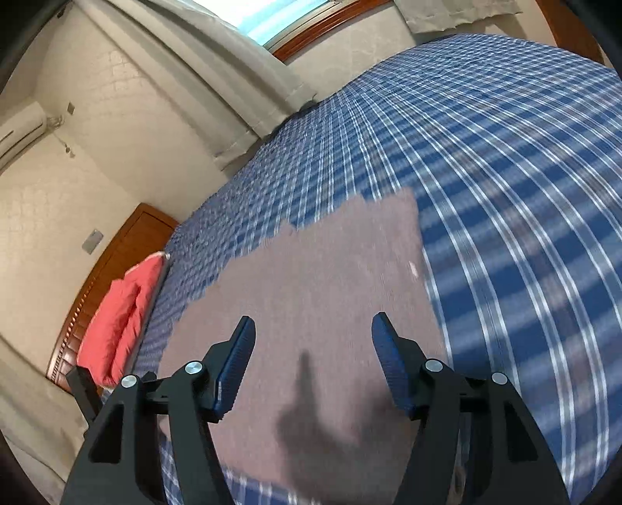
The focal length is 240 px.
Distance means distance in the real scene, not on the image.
Distance, the spot at (x=337, y=129) to the spot at (x=238, y=352)?
=> Straight line: 0.529 meters.
Distance, the spot at (x=226, y=396) to the spot at (x=160, y=290)?
=> Straight line: 0.996 meters.
Distance, the spot at (x=200, y=281) to the spot at (x=217, y=173)?
=> Straight line: 0.932 meters.
Is the spot at (x=238, y=352) more distant from the camera than 0.14 meters?
=> Nope.
distance from camera to the spot at (x=217, y=173)?
=> About 1.213 meters from the camera.
